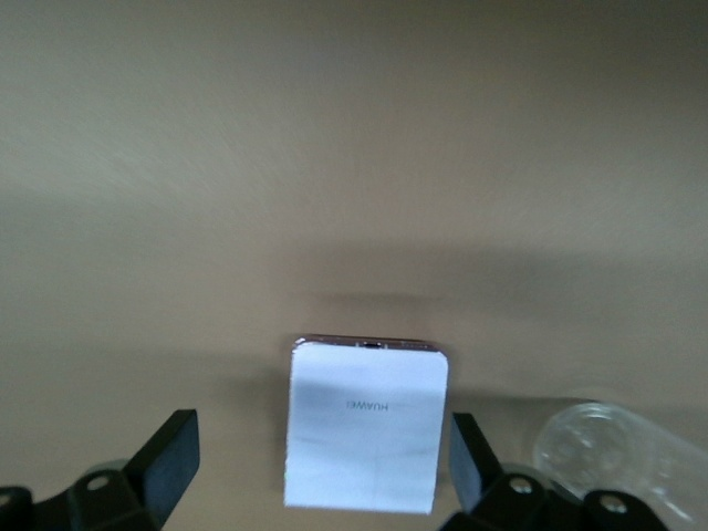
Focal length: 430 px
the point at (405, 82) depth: 201 mm
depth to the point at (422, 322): 216 mm
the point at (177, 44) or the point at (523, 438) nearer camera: the point at (177, 44)
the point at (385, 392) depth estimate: 204 mm
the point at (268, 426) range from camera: 219 mm
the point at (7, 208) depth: 200 mm
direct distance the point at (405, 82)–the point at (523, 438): 192 mm
